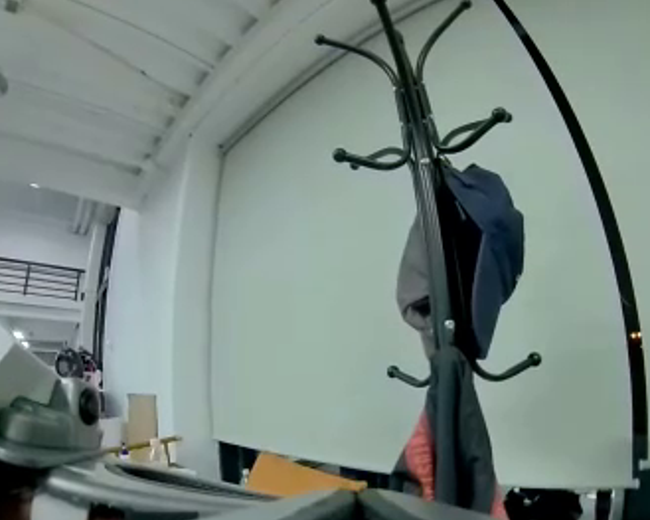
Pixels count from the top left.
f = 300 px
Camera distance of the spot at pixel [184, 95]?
about 197.5 cm

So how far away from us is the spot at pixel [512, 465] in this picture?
about 48.1 cm

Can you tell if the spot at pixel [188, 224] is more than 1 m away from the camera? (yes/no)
yes

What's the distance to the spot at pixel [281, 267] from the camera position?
about 123.6 cm

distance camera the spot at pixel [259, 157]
about 164.6 cm

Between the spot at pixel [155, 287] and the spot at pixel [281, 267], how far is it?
about 107.0 cm

